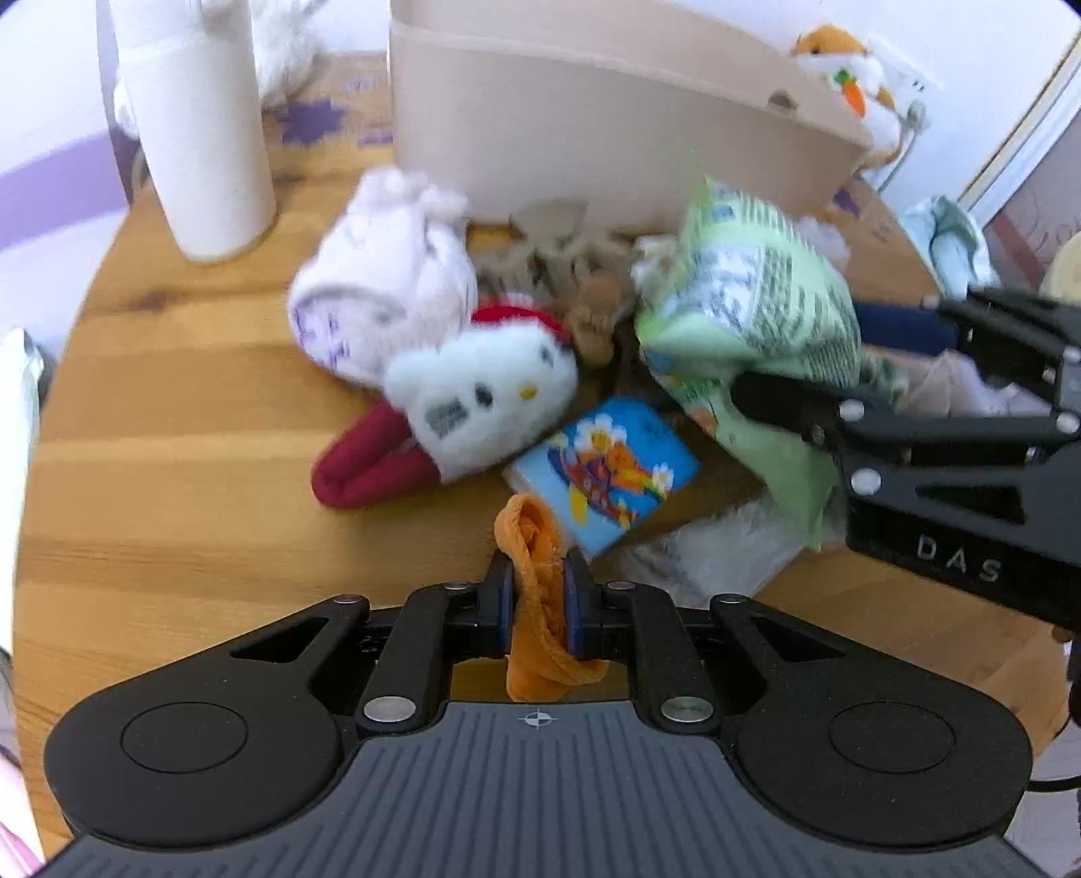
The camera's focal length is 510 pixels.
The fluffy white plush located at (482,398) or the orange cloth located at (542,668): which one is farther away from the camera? The fluffy white plush.
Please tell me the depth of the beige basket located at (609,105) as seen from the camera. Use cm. 19.2 cm.
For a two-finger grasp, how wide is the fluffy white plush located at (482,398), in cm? 6.2 cm.
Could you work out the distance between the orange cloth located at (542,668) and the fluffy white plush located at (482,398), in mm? 93 mm.
